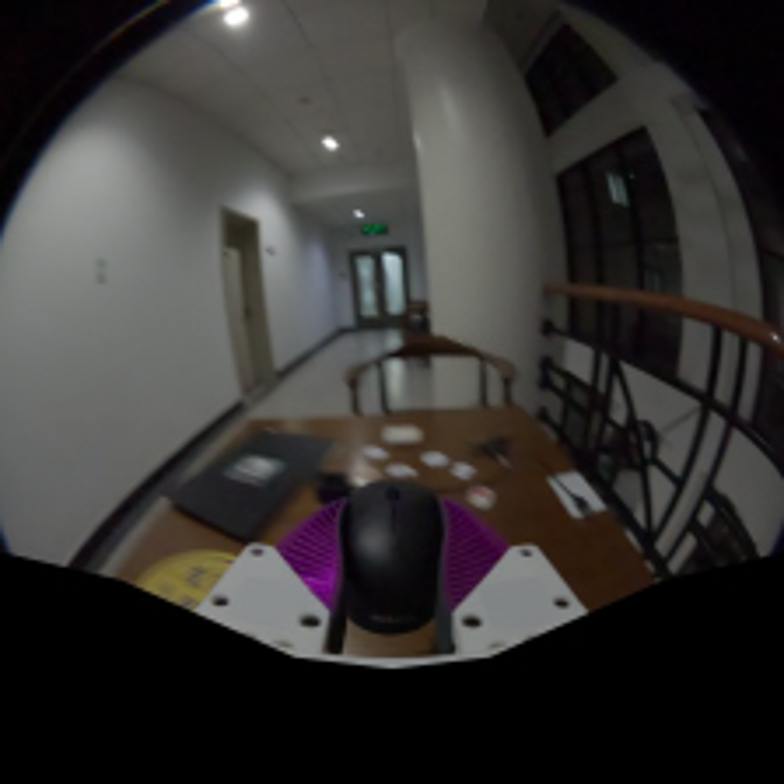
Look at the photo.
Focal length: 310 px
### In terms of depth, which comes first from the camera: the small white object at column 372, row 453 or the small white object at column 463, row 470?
The small white object at column 463, row 470.

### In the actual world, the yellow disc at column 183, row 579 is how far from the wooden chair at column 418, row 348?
Roughly 49.6 inches.

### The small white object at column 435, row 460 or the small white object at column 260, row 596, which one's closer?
The small white object at column 260, row 596.

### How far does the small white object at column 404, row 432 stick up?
Roughly 0.7 inches.

